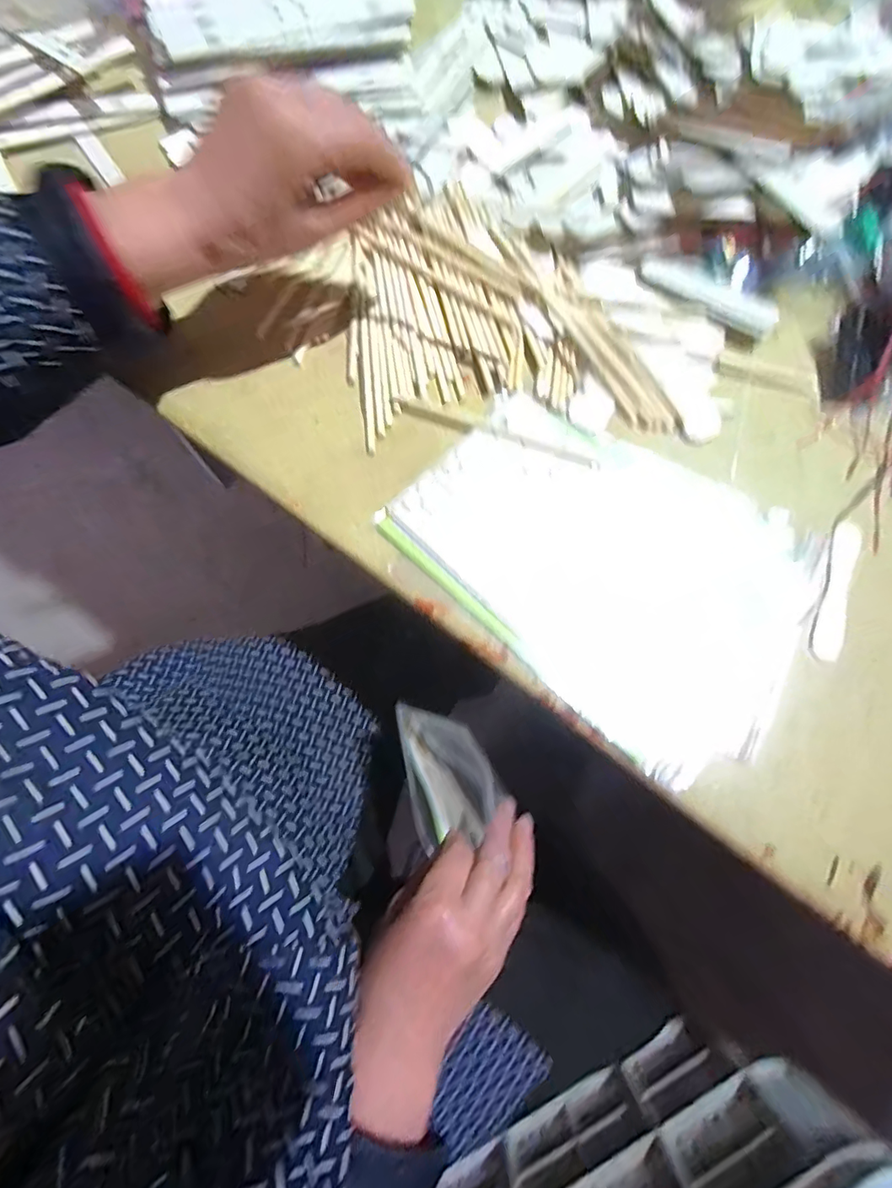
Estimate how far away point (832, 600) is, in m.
0.319
